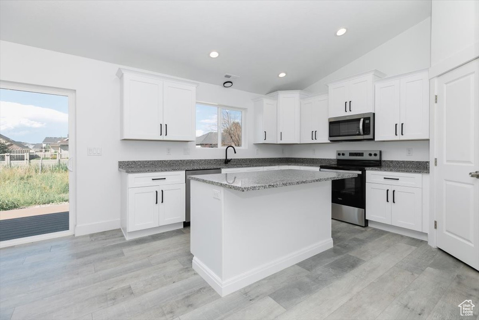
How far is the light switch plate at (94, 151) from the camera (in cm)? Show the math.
Opposite edges: (87, 151), (102, 151)
Physical span ≈ 21.5 cm
Span in the image = 102 - 87 = 15 px
Focal length ≈ 230 px
Distance from the camera = focal length · physical span / span in the image = 230 · 21.5 / 15 = 329.7 cm
